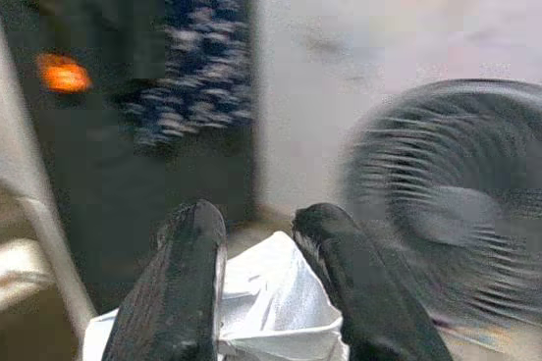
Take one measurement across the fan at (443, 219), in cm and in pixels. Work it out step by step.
Real size ~ 25.4 cm
Endpoints: (443, 82), (443, 321)
Size in pixels = 321 - 82 = 239 px
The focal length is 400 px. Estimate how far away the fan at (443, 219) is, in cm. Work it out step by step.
Distance from the camera = focal length * real size / size in pixels = 400 * 25.4 / 239 = 42.5 cm
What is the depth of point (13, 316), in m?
0.40
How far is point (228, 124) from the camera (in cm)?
118.2
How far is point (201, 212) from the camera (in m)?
0.09
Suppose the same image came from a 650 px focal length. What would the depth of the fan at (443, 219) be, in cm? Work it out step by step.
Distance from the camera = focal length * real size / size in pixels = 650 * 25.4 / 239 = 69.1 cm
